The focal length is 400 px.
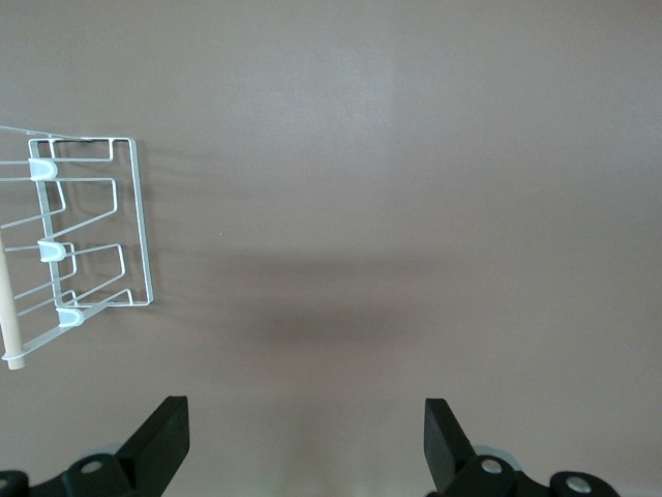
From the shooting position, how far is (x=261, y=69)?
0.506m

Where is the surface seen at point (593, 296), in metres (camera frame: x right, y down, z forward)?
(0.372, 0.063, 0.570)

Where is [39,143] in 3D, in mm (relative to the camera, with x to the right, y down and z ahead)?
(-386, -143, 520)

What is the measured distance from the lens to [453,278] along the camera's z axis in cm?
56.3

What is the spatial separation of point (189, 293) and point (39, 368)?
25.8 cm

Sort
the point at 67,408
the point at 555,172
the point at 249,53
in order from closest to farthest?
the point at 249,53 < the point at 555,172 < the point at 67,408

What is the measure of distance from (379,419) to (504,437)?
0.649 feet

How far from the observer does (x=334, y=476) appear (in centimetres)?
62.9

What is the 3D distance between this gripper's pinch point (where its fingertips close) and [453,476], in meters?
0.068

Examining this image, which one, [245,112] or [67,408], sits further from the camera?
[67,408]

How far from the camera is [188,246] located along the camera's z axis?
55.1 cm

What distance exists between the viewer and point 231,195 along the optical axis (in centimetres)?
53.7

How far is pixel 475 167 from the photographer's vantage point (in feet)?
1.746

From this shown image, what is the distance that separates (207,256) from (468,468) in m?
0.499

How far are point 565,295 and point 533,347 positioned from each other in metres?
0.088

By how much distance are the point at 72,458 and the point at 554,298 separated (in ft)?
2.514

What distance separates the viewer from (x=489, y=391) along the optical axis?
0.600m

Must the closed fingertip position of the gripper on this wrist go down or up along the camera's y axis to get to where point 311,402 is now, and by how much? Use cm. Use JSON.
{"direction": "down", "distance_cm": 16.2}

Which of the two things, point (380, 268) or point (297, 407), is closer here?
point (380, 268)

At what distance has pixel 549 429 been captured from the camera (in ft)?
2.015

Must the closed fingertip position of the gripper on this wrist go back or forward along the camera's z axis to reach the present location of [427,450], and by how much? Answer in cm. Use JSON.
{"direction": "back", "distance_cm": 2.1}

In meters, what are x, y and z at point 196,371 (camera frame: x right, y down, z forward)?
(-0.204, 0.174, 0.589)

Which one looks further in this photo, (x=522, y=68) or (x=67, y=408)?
(x=67, y=408)

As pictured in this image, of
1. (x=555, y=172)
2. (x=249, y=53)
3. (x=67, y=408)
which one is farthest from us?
(x=67, y=408)

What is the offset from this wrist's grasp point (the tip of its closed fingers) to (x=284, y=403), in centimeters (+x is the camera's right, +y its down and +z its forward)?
(-6.4, 16.4, 43.7)

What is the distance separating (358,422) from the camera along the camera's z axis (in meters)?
0.609

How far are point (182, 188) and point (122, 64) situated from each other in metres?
0.169
